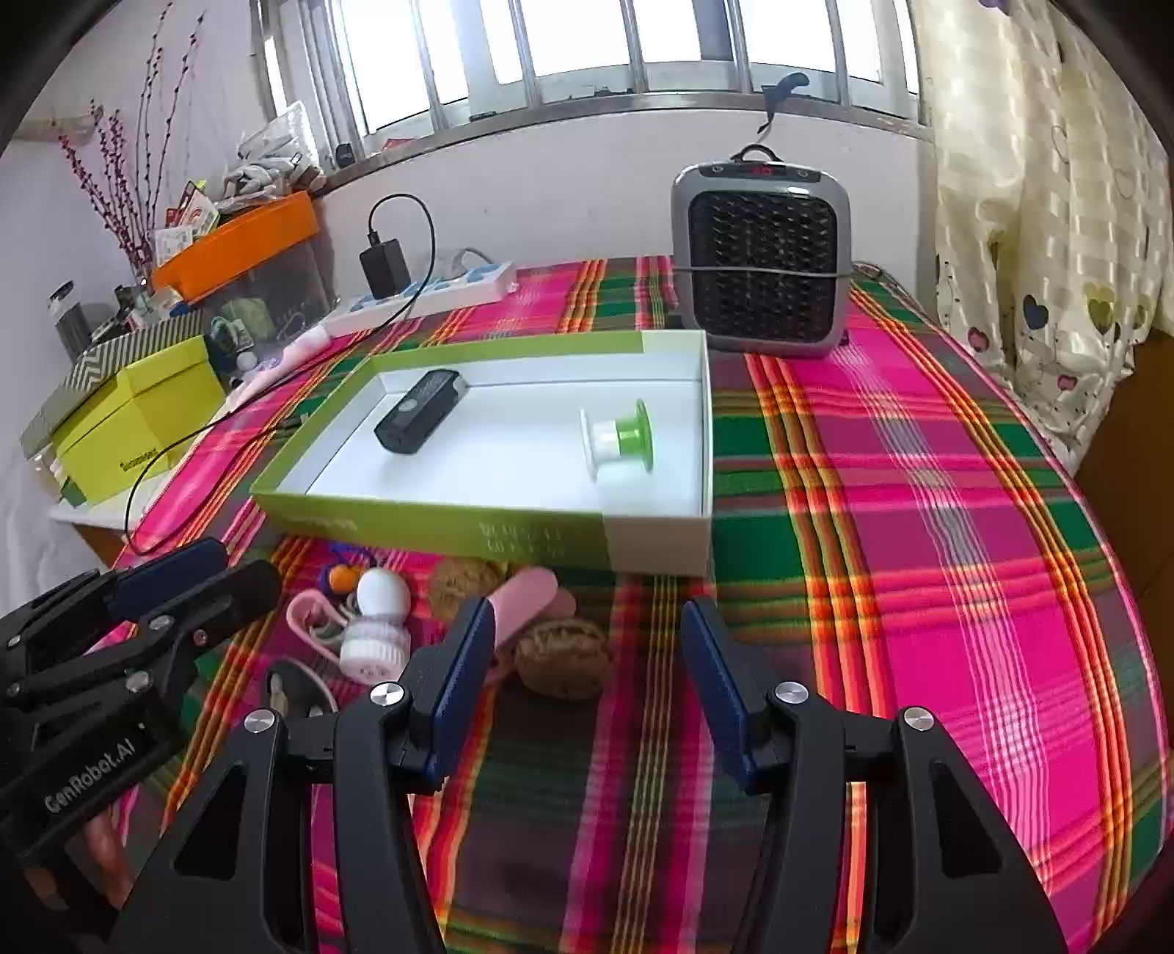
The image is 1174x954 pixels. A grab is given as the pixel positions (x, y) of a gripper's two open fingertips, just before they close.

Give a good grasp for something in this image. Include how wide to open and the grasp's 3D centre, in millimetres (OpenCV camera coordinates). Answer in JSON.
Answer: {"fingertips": [[569, 469], [671, 445]], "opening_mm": 51, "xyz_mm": [18, -17, 218]}

